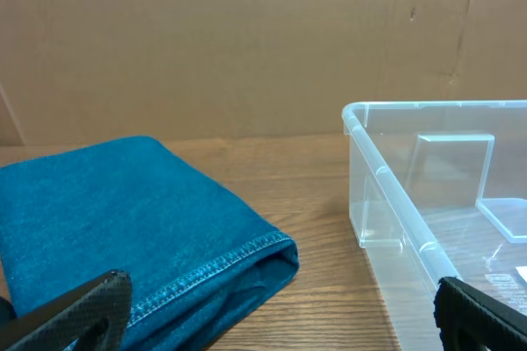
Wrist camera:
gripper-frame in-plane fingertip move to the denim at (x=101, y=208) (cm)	17 left, 9 down
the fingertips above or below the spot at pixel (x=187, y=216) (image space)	below
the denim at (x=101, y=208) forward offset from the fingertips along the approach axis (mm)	186
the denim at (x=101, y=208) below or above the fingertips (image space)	above
